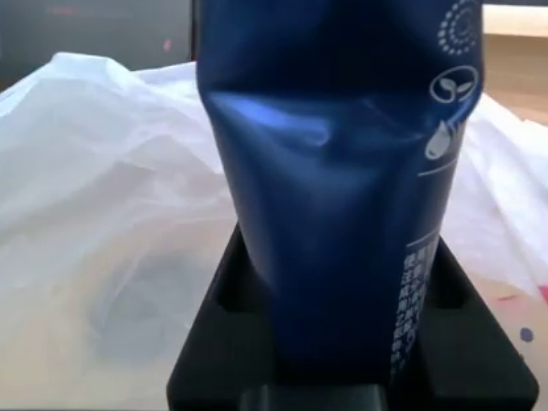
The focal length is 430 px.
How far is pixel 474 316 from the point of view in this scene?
76mm

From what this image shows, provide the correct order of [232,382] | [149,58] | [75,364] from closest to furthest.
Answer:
1. [232,382]
2. [75,364]
3. [149,58]

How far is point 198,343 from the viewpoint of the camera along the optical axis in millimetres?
74

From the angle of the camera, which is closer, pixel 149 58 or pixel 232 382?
pixel 232 382

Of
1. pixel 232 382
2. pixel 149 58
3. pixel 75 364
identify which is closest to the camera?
pixel 232 382

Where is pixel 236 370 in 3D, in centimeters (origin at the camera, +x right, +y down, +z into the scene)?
(-0.6, 2.6, 6.9)

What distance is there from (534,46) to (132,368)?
1.208ft

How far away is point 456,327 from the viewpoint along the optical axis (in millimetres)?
74

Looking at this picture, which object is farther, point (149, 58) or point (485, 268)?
point (149, 58)

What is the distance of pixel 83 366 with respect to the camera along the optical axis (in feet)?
0.571

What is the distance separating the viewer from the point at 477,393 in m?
0.062

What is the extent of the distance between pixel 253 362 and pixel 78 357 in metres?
0.132

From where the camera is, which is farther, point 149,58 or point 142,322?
point 149,58

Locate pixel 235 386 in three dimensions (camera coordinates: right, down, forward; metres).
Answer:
(-0.006, 0.028, 0.067)

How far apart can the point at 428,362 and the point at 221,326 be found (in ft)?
0.115

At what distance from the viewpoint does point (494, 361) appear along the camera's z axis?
6.7 centimetres

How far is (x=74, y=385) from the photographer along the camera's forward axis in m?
0.171

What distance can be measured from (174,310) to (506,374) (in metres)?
0.160

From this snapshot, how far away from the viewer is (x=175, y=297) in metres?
0.202

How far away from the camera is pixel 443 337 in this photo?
0.236 ft

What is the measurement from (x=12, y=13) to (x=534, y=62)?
0.418 meters

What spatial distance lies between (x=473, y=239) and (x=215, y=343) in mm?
160

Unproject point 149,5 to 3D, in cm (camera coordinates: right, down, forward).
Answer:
(-9.2, -14.9, 32.1)
